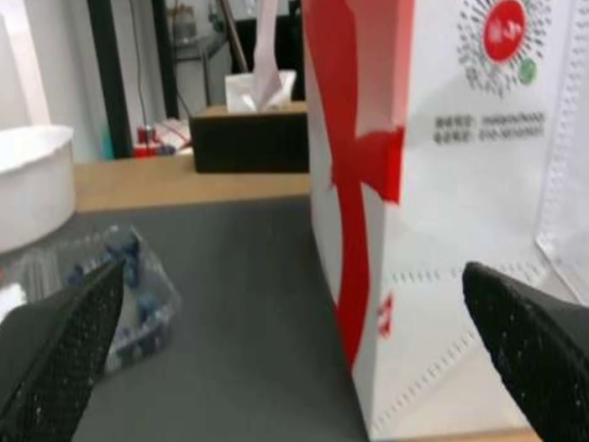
The difference in camera distance, the spot at pixel (x=144, y=349) minus the spot at pixel (x=480, y=88), is 15.0 cm.
Between the spot at pixel (x=79, y=76) and the spot at pixel (x=485, y=44), the one that comes first in depth is the spot at pixel (x=485, y=44).
Seen from the camera, the bag at (x=475, y=192) lies at a depth of 20.8 cm.
Looking at the spot at pixel (x=302, y=257) and the spot at pixel (x=556, y=201), the camera sits closer to the spot at pixel (x=556, y=201).
The camera's distance to the spot at pixel (x=495, y=134) comes out to 20.1 cm.
